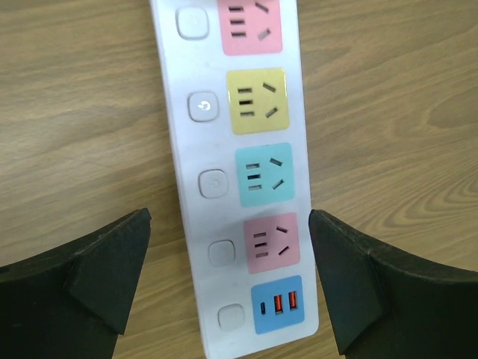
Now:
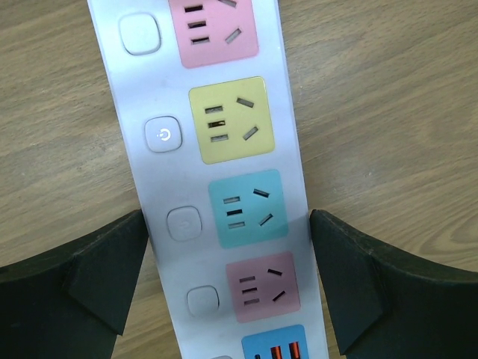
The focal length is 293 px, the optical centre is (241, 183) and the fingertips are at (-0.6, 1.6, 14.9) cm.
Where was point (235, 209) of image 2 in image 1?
[254, 174]
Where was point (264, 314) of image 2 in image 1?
[271, 266]
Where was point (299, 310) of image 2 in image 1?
[298, 263]
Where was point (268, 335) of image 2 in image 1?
[273, 285]
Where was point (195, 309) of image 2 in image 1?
[215, 260]
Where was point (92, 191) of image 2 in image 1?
[119, 157]
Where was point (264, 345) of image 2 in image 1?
[268, 294]
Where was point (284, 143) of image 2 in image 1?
[295, 123]
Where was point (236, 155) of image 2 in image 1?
[259, 129]
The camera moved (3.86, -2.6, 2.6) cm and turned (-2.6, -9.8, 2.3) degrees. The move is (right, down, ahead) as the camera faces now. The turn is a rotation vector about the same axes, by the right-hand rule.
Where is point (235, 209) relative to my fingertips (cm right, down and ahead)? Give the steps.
In image 1: (254, 174)
Lens distortion: small
With the camera's turn undone = (254, 174) rotated by (2.6, 9.8, -2.3) degrees = (305, 159)
Shift in x = 305 − 235 = 70 px
Pixels from centre = 305 − 241 = 64 px
Depth = (focal length × move right − pixels from centre × move ahead) ÷ shift = (293 × 3.86 − 64 × 2.6) ÷ 70 = (1130.98 − 166.4) ÷ 70 = 964.58 ÷ 70 = 13.8 cm
Right of the camera = (x − centre x) × depth ÷ focal length = (235 − 241) × 13.8 ÷ 293 = -0.3 cm
Down from the camera = (y − centre y) × depth ÷ focal length = (209 − 183) × 13.8 ÷ 293 = 1.2 cm
Offset = (right, down, depth) − fingertips = (-0.3, 1.2, 13.8) − (-0.6, 1.6, 14.9) = (0.3, -0.4, -1.1) cm
Between the fingers? maybe
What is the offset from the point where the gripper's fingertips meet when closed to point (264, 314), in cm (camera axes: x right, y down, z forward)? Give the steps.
In image 1: (271, 266)
Lens distortion: small
With the camera's turn undone = (271, 266) rotated by (2.6, 9.8, -2.3) degrees = (326, 252)
Shift in x = 326 − 264 = 62 px
Pixels from centre = 326 − 241 = 85 px
Depth = (focal length × move right − pixels from centre × move ahead) ÷ shift = (293 × 3.86 − 85 × 2.6) ÷ 62 = (1130.98 − 221) ÷ 62 = 909.98 ÷ 62 = 14.7 cm
Right of the camera = (x − centre x) × depth ÷ focal length = (264 − 241) × 14.7 ÷ 293 = 1.2 cm
Down from the camera = (y − centre y) × depth ÷ focal length = (314 − 183) × 14.7 ÷ 293 = 6.6 cm
Offset = (right, down, depth) − fingertips = (1.2, 6.6, 14.7) − (-0.6, 1.6, 14.9) = (1.8, 5.0, -0.2) cm
Between the fingers? no
